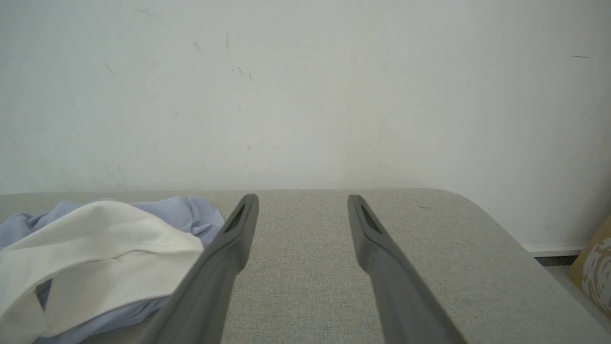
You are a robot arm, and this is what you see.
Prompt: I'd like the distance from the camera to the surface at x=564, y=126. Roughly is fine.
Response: about 48 cm

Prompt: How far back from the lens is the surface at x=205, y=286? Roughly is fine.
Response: about 7 cm

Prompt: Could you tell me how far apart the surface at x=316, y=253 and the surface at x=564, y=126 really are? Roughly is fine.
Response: about 61 cm

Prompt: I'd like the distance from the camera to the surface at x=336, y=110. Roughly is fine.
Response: about 49 cm

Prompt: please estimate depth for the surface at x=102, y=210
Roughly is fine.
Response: about 21 cm

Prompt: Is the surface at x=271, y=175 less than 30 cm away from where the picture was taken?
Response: no

